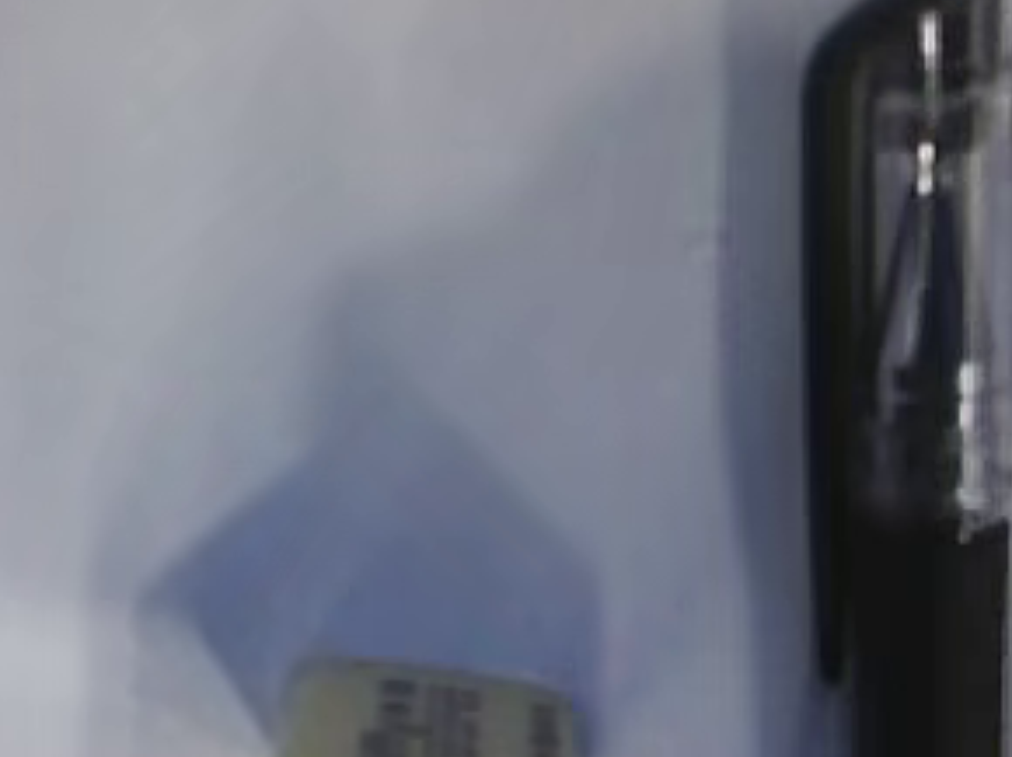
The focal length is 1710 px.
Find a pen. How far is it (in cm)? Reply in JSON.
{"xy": [912, 476], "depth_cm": 11.6}
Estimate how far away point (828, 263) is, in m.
0.113
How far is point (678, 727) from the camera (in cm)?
13.2
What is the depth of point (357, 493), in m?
0.129
